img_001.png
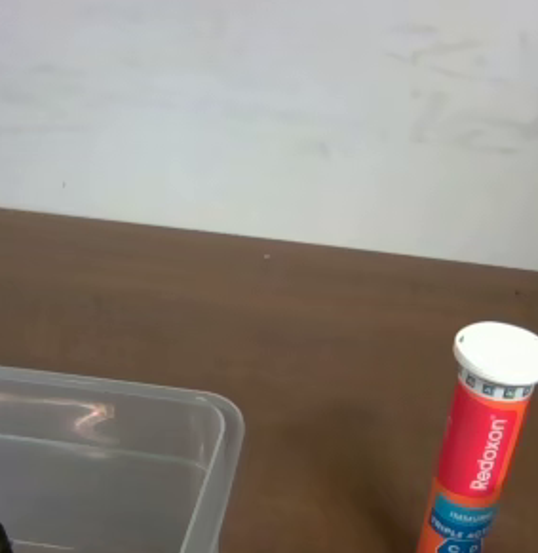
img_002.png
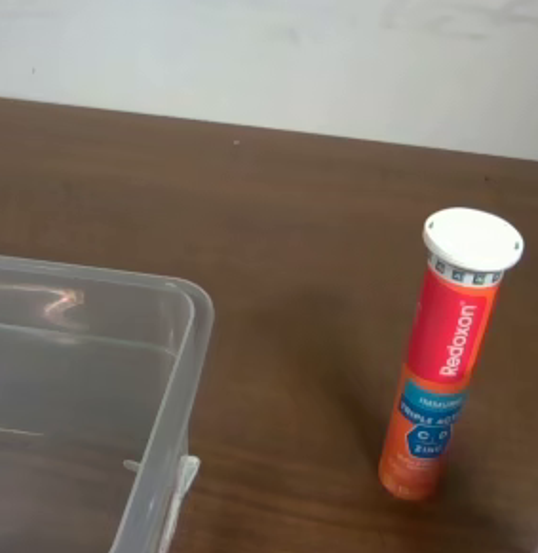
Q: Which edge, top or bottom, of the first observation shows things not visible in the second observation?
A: top
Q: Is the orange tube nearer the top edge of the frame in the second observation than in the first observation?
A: yes
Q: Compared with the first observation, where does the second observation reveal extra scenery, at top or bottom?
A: bottom
